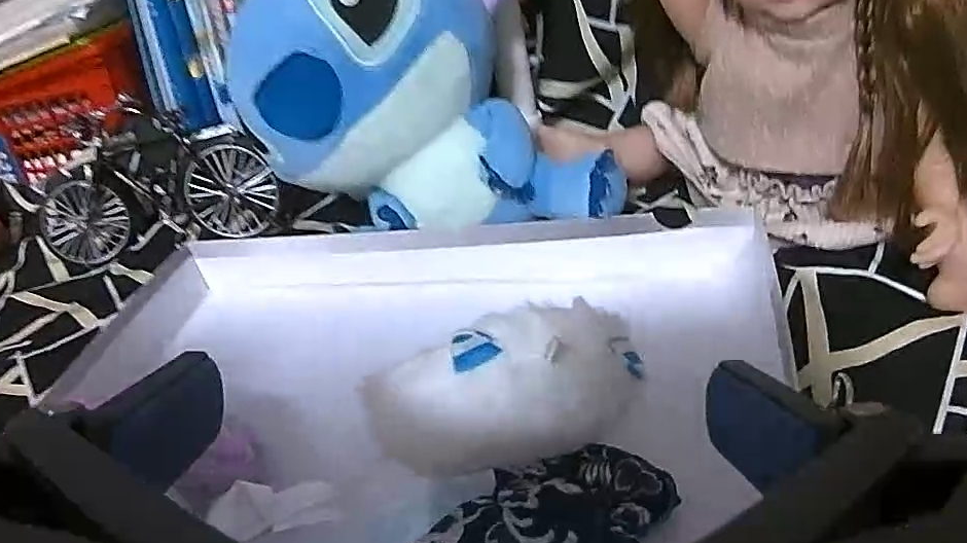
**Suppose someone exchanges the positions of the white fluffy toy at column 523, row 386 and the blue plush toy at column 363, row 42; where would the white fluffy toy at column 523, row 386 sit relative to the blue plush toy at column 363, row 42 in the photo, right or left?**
Left

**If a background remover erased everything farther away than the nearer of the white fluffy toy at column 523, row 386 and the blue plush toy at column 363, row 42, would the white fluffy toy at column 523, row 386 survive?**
Yes

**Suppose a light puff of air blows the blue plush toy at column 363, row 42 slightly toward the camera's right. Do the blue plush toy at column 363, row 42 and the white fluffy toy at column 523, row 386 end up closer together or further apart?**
Closer together

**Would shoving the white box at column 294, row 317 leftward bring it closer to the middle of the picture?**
No

